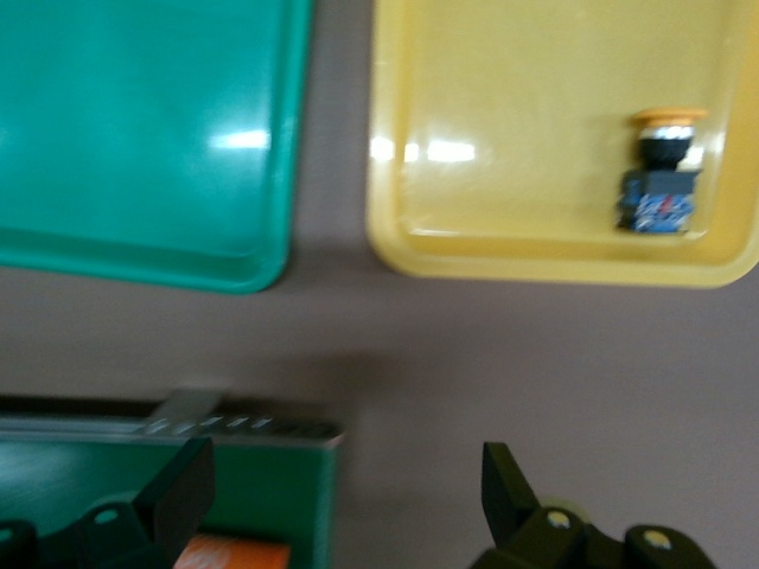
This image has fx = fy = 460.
1. Forward gap along the approach axis between gripper tips and the yellow tray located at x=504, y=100?
(a) 6 inches
(b) 13 inches
(c) 27 inches
(d) 57 inches
(a)
2. Sideways adjustment for the yellow tray?
(a) 4 inches left
(b) 4 inches right
(b)
3. vertical gripper-frame offset to the yellow tray?
(a) 6 inches down
(b) 6 inches up
(b)
